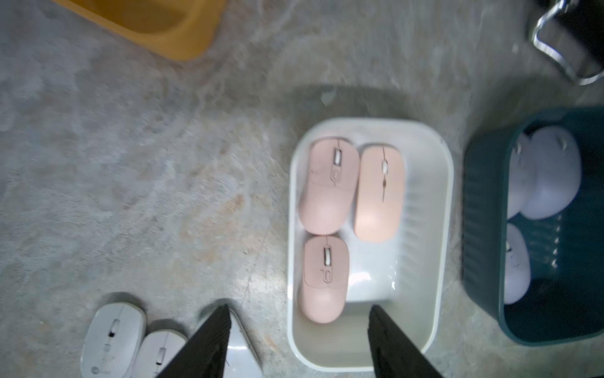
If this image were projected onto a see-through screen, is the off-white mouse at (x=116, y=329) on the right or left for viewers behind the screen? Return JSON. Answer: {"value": "right"}
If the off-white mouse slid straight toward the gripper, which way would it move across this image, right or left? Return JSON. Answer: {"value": "right"}
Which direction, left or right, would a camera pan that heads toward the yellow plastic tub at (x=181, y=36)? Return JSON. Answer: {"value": "left"}
